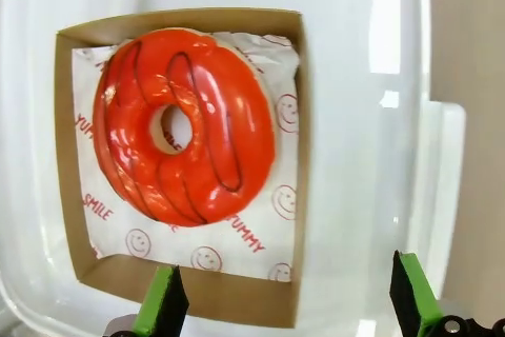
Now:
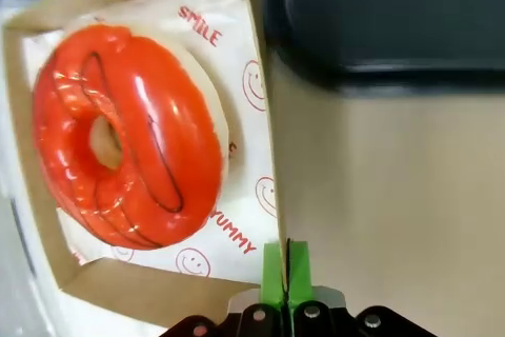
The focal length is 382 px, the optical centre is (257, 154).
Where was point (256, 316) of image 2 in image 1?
on the gripper
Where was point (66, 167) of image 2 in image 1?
moved
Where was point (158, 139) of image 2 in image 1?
moved
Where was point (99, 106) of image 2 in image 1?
moved
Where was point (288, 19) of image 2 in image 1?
out of view
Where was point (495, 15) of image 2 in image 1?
out of view
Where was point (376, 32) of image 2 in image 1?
out of view
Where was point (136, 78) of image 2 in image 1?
moved
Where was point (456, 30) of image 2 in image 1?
out of view
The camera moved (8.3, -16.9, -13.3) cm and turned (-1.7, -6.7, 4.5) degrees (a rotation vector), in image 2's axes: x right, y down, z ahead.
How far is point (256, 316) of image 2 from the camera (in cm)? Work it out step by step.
In image 1: it moves with the camera, so can't triangulate
Depth by eye ≈ 10.0 cm
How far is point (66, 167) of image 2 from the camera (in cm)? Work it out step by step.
In image 1: it moved, so can't triangulate
Depth by eye ≈ 13.5 cm
